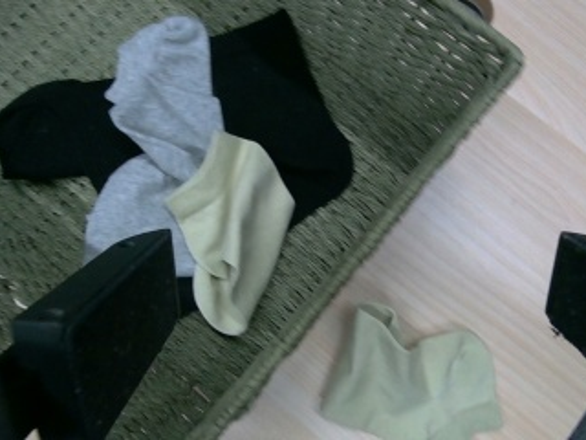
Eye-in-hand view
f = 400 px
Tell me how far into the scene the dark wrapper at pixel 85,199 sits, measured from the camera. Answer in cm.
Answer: Can't see any dark wrapper.
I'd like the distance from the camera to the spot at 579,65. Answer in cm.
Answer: 29.6 cm.
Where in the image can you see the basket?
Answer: 325,241
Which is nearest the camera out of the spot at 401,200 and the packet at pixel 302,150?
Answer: Packet not visible.
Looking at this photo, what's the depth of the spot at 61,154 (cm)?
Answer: 29.6 cm.
